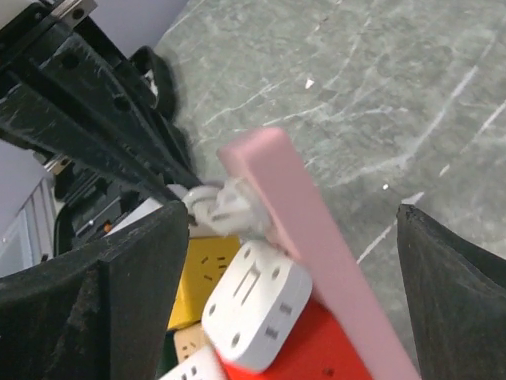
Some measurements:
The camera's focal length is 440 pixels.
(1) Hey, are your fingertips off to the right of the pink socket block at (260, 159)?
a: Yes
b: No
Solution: a
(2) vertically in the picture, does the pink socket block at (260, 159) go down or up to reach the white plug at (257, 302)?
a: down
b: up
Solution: a
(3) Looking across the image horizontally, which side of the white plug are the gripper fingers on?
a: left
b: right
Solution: b
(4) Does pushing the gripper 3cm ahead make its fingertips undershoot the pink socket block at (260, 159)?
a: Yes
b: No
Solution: a
